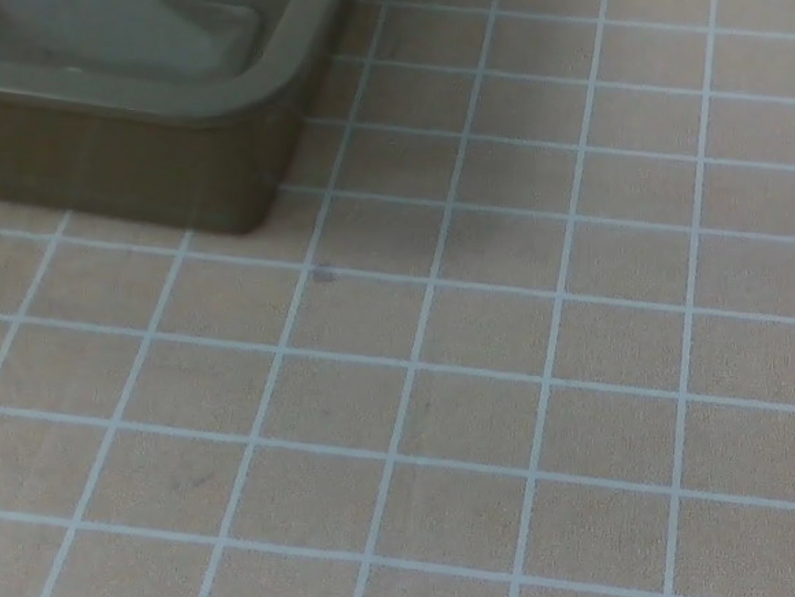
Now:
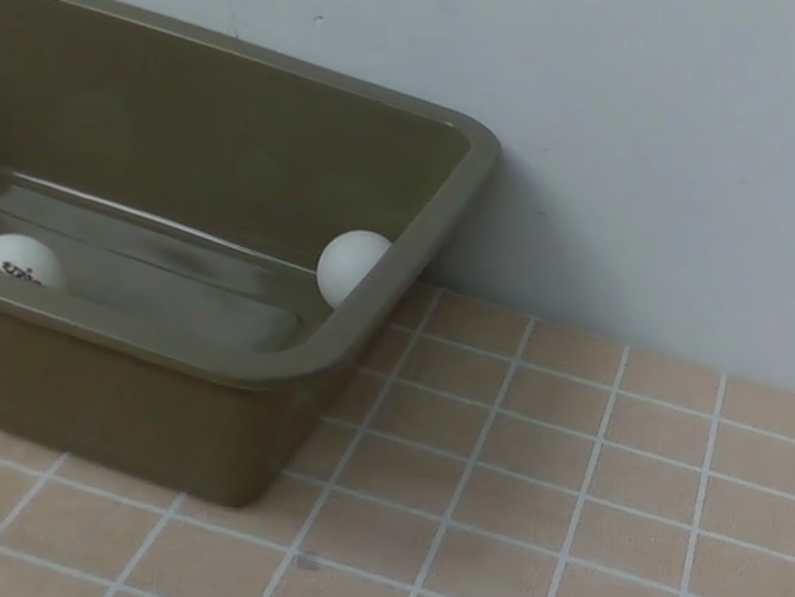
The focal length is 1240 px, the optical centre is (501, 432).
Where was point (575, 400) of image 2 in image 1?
[561, 42]
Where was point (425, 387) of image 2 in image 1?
[405, 63]
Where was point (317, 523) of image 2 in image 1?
[324, 234]
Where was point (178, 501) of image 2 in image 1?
[187, 239]
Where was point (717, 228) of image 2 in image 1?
out of view
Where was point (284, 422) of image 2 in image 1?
[264, 143]
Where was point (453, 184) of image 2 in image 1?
out of view
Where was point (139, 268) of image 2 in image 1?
out of view
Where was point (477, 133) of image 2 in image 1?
out of view
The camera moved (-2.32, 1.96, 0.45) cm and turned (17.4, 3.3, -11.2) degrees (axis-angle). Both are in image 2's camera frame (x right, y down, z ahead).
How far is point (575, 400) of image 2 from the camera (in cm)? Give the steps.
In image 1: (561, 42)
Lens distortion: small
With the camera's turn undone = (561, 42) rotated by (-17.4, -3.3, 11.2) degrees = (524, 440)
Shift in x = 524 - 575 = -51 px
Pixels from centre = 524 - 501 = 23 px
Depth = (focal length × move right - pixels from centre × move ahead) / shift = (1240 × (-2.32) - 23 × 0.45) / (-51) = (-2876.8 - 10.35) / (-51) = -2887.15 / (-51) = 56.6 cm
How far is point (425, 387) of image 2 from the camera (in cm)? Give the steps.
In image 1: (405, 63)
Lens distortion: small
With the camera's turn undone = (405, 63) rotated by (-17.4, -3.3, 11.2) degrees = (373, 429)
Shift in x = 373 - 425 = -52 px
Pixels from centre = 373 - 501 = -128 px
Depth = (focal length × move right - pixels from centre × move ahead) / shift = (1240 × (-2.32) - (-128) × 0.45) / (-52) = (-2876.8 - (-57.6)) / (-52) = -2819.2 / (-52) = 54.2 cm
